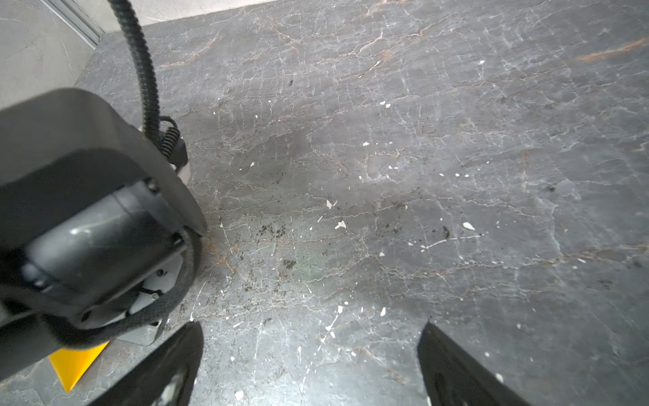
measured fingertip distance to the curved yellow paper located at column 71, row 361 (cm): 32.2
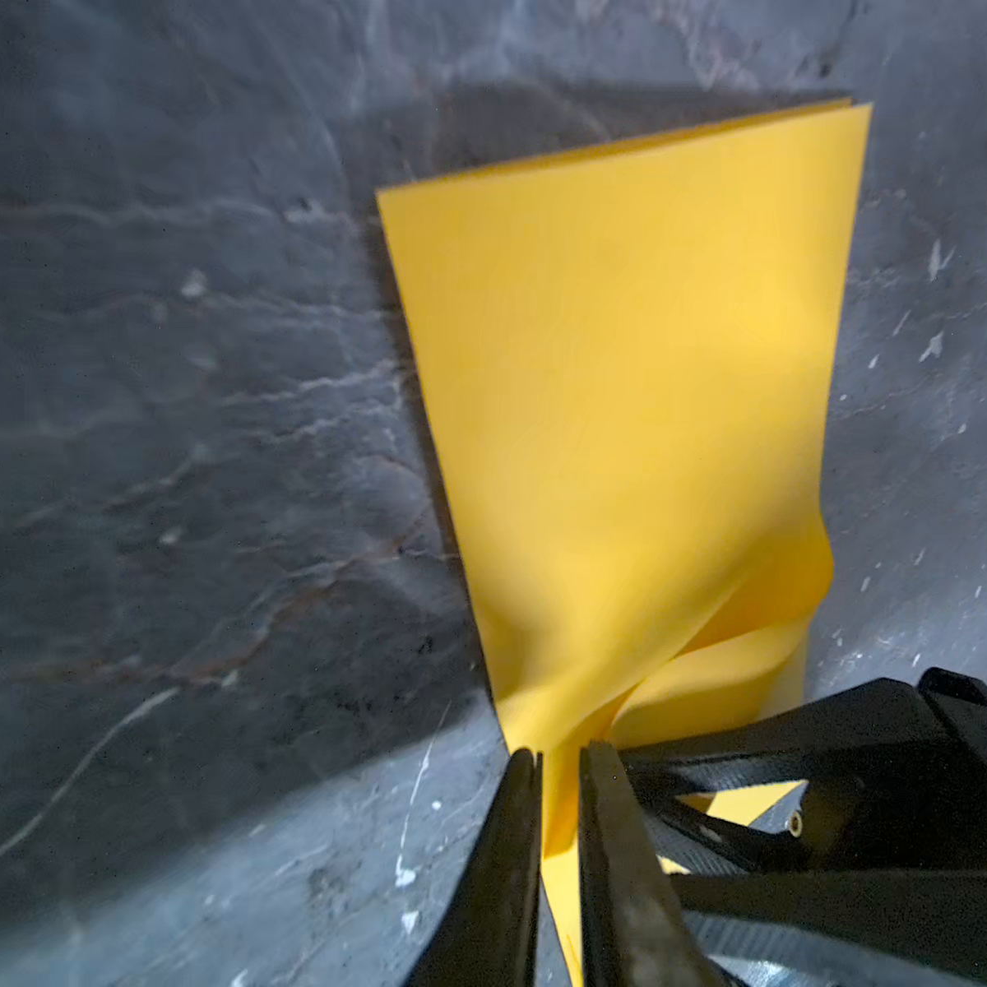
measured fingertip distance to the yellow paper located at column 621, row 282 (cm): 7.9
